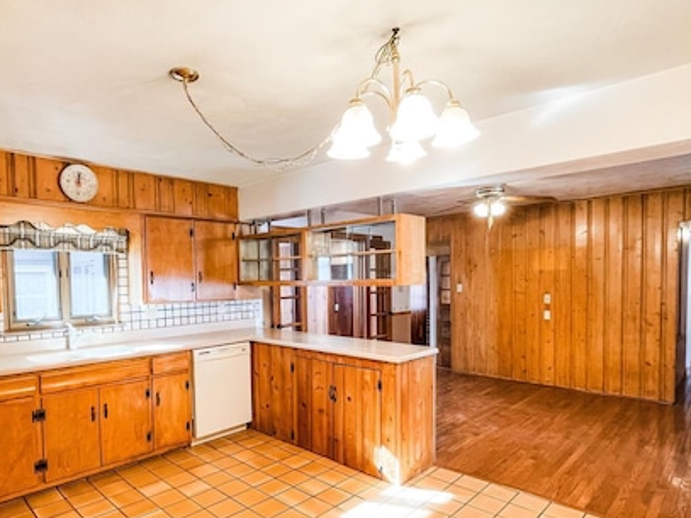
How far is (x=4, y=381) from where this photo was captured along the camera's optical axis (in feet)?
9.06

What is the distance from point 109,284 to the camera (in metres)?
4.03

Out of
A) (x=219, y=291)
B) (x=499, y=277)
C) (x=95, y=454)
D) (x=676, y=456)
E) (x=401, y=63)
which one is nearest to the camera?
(x=401, y=63)

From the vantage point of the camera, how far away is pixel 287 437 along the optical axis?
3.94 meters

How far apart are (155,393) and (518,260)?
16.4ft

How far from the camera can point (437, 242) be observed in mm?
7210

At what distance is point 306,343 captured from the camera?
3.92 m

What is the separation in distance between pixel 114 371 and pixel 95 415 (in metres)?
0.35

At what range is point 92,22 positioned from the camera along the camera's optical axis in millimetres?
1865

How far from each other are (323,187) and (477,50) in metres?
2.10

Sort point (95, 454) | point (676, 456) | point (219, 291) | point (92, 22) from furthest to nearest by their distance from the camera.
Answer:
point (219, 291)
point (676, 456)
point (95, 454)
point (92, 22)

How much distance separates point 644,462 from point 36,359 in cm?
479

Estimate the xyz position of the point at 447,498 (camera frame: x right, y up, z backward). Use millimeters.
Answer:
(685, -1636, -2942)

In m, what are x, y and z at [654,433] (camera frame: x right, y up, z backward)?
(2.86, -1.65, -4.23)

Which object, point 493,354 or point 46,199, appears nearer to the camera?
point 46,199

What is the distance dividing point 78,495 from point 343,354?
7.13ft

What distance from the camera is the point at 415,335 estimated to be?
310 inches

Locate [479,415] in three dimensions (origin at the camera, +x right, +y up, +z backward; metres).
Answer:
(1.43, -1.70, -4.78)

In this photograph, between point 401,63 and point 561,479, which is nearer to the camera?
point 401,63

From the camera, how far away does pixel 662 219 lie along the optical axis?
535 cm

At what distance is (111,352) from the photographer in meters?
3.43

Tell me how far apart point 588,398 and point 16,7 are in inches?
243

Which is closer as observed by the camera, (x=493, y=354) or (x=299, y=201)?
(x=299, y=201)
